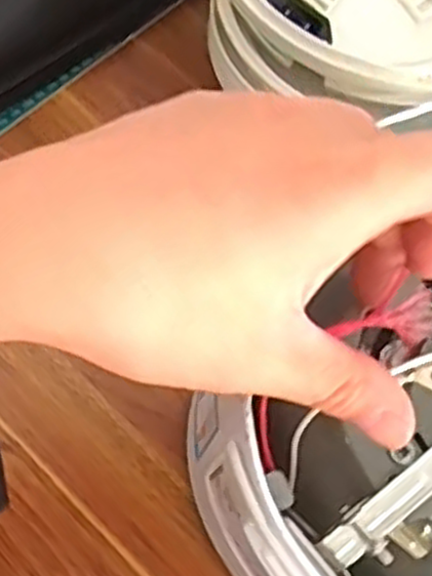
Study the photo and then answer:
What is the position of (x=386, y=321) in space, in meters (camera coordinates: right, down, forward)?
(0.055, 0.012, 0.263)

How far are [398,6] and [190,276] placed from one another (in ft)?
1.045

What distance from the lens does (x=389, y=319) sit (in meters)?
0.264

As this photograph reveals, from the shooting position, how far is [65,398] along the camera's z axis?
0.386 meters

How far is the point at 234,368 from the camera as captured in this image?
214mm

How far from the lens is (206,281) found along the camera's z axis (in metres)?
0.198

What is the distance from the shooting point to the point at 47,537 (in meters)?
0.360

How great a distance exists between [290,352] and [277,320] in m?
0.012

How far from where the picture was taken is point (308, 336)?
22.2 centimetres

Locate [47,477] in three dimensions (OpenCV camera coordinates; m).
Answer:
(-0.084, 0.095, 0.373)

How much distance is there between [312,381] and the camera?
0.226 meters

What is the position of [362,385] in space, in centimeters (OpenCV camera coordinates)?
(4.2, 2.9, 23.0)

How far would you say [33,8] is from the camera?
47.8 centimetres

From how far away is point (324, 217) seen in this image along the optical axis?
20.1 cm
